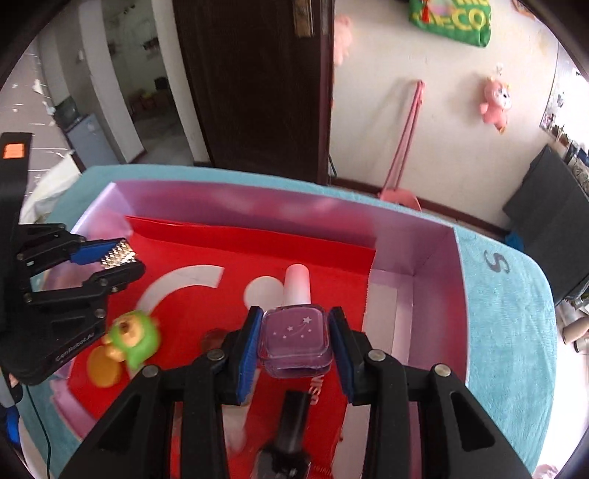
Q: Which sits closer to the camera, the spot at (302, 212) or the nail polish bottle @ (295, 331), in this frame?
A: the nail polish bottle @ (295, 331)
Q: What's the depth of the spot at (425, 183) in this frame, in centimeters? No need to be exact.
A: 103 centimeters
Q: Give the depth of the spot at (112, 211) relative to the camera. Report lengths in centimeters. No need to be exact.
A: 18 centimeters
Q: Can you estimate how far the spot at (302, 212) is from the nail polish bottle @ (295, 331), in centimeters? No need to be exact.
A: 8 centimeters
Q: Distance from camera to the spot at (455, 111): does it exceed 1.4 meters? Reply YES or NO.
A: NO
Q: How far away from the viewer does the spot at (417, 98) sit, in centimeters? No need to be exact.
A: 66 centimeters
